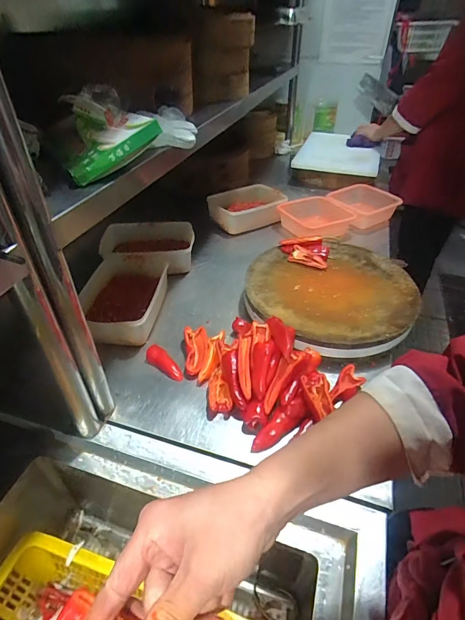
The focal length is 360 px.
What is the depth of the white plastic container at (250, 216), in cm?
130.2
